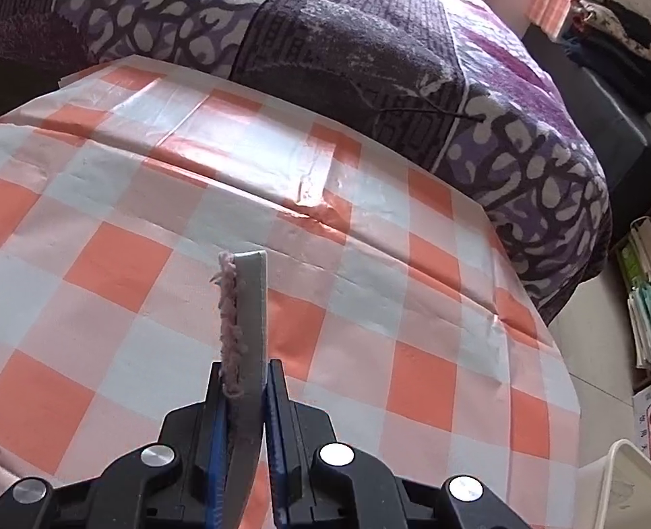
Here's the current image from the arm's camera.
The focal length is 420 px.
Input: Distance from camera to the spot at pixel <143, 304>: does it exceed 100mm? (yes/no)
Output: Yes
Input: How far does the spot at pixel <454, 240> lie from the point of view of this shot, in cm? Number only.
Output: 39.3
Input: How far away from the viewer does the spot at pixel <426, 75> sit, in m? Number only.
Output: 0.437
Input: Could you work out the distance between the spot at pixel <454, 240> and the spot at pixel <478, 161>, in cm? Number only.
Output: 13.4
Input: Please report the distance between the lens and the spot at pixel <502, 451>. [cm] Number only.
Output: 27.0
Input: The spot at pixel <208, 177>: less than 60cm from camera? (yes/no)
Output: Yes
